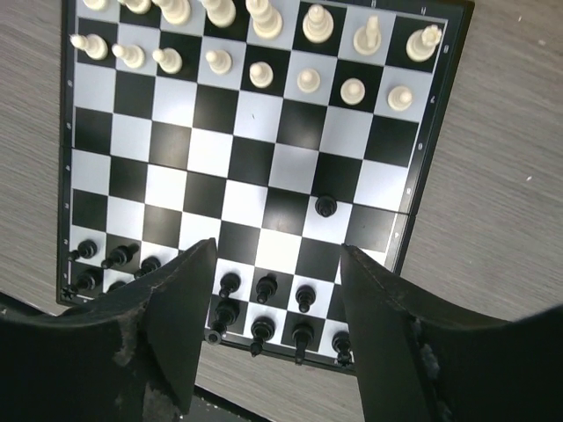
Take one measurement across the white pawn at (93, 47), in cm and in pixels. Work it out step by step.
True size ≈ 2.0 cm
Edge pixels: (75, 47), (106, 47)
Apparent size = 106 − 75 = 31 px
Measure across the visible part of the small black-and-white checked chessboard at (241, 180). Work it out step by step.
True size ≈ 27.8 cm
Edge pixels: (61, 177), (423, 184)
Apparent size = √((423 − 61)² + (184 − 177)²) = 362 px
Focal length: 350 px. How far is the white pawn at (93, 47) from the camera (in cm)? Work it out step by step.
Depth = focal length × true size ÷ apparent size = 350 × 2.0 ÷ 31 = 22.6 cm
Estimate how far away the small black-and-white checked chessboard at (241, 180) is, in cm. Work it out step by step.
Depth = focal length × true size ÷ apparent size = 350 × 27.8 ÷ 362 = 26.9 cm
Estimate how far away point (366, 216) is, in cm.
25.0
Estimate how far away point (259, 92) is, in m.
0.240
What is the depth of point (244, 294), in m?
0.275
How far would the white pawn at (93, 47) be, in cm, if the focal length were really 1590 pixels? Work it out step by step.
Depth = focal length × true size ÷ apparent size = 1590 × 2.0 ÷ 31 = 102.6 cm
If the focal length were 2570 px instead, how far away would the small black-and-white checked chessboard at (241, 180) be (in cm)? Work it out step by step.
Depth = focal length × true size ÷ apparent size = 2570 × 27.8 ÷ 362 = 197.4 cm
